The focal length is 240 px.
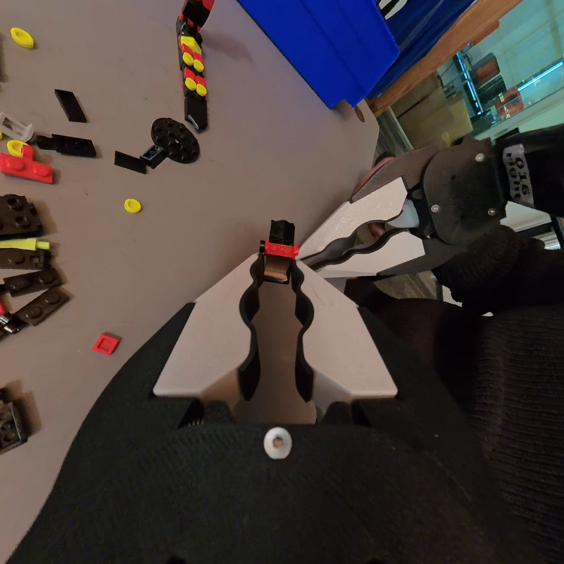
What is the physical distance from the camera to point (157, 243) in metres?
0.142

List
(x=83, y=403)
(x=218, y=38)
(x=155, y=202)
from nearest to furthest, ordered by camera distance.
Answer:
1. (x=83, y=403)
2. (x=155, y=202)
3. (x=218, y=38)

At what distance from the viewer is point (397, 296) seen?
6.501ft

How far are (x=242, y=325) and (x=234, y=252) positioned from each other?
0.103 metres

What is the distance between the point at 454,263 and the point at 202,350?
0.376 m

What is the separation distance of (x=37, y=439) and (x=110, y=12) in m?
0.254

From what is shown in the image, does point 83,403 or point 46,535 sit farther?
point 83,403

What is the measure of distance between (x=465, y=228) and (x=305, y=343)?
17.7 cm

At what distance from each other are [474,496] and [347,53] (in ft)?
1.328

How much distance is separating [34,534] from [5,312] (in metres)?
0.090

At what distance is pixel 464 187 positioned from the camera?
6.79 inches

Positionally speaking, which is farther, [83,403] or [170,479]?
[83,403]

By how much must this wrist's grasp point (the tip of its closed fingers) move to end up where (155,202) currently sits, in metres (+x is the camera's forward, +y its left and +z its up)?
(-0.005, 0.079, 0.035)

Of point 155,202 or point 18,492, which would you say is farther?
point 155,202

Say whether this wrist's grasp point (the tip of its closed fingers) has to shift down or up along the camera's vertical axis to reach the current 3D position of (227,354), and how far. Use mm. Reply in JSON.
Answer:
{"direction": "down", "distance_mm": 37}

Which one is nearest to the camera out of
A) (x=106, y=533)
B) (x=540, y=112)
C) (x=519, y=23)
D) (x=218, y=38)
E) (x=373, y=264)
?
(x=106, y=533)

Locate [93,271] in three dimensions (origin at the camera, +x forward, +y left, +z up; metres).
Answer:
(0.119, 0.094, 0.005)

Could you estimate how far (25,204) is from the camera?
10.3cm

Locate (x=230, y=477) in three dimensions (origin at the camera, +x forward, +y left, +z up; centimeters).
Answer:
(4.5, 1.0, -3.7)

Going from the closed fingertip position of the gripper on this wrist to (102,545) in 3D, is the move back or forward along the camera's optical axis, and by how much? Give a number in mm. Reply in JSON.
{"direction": "back", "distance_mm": 115}

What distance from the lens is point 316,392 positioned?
7.2 cm

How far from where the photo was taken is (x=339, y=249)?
27.2cm

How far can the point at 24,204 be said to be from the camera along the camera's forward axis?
0.335ft

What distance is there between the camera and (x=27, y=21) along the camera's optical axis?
127mm

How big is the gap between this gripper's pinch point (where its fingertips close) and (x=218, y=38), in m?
0.240

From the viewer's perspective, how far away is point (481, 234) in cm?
18.1

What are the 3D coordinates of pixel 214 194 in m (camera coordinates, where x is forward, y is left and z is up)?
(0.179, 0.051, 0.066)
